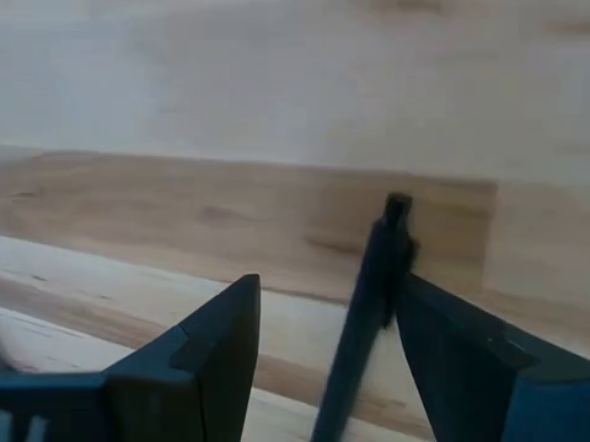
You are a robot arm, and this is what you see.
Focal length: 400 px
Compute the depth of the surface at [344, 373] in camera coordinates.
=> 130 millimeters.
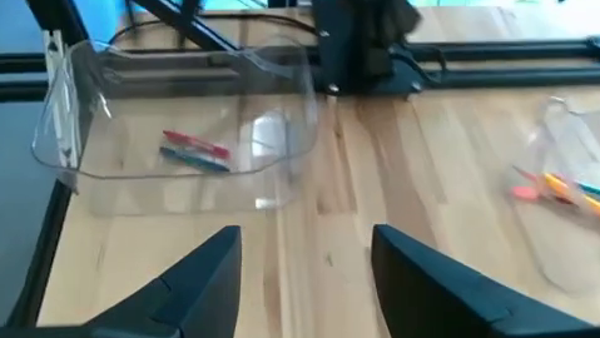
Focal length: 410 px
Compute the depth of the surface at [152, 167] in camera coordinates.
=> 456 millimeters.
